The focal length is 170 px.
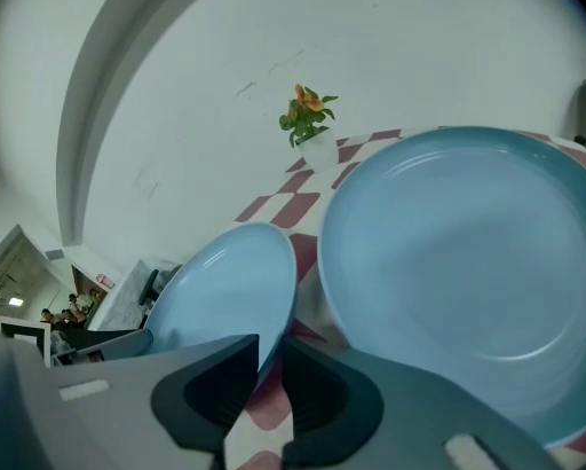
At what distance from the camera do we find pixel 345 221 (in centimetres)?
15.4

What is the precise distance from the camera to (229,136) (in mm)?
518

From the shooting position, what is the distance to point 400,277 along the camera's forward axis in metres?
0.116

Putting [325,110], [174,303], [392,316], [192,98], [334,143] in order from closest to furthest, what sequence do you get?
[392,316] → [174,303] → [325,110] → [334,143] → [192,98]

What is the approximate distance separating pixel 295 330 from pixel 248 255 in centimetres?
9.6

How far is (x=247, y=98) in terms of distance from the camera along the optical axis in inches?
17.21

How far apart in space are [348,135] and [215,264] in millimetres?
524

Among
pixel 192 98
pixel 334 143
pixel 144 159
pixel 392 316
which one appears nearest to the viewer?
pixel 392 316

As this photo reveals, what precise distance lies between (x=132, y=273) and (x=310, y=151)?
1.206 m

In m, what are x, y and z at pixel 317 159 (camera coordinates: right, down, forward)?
(0.046, -0.136, 0.305)

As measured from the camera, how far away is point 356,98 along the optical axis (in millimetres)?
418

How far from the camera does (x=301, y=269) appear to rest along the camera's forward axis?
0.176 metres

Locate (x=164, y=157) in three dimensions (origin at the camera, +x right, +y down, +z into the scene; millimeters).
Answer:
(-509, -326, 558)

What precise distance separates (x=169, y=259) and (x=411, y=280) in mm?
1334

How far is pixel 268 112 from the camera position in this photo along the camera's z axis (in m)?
0.467

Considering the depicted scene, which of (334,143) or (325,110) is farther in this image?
(334,143)

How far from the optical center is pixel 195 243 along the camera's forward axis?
2.933 feet

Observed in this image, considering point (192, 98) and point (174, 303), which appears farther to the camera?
point (192, 98)

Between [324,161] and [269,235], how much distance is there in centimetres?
20.4

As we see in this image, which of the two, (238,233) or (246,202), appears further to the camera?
(246,202)

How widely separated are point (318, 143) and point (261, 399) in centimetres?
34.6

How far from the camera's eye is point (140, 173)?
0.600m

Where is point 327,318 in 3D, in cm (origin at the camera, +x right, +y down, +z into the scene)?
(2.8, 6.4, 12.6)
